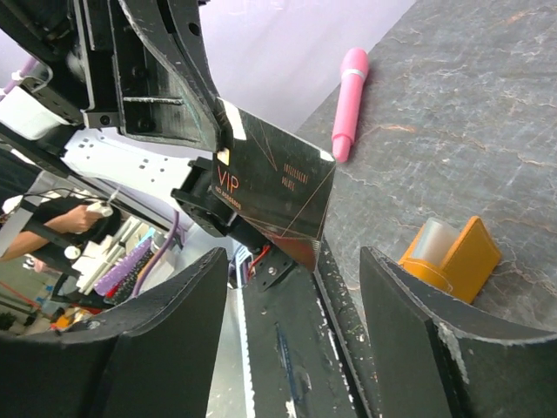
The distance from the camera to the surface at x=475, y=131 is 367mm.
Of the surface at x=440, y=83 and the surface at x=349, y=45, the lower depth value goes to the surface at x=440, y=83.
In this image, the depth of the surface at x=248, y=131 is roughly 174mm.
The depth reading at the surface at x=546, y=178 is 282mm.
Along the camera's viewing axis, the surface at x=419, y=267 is 228mm out.
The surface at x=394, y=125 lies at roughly 481mm from the camera.
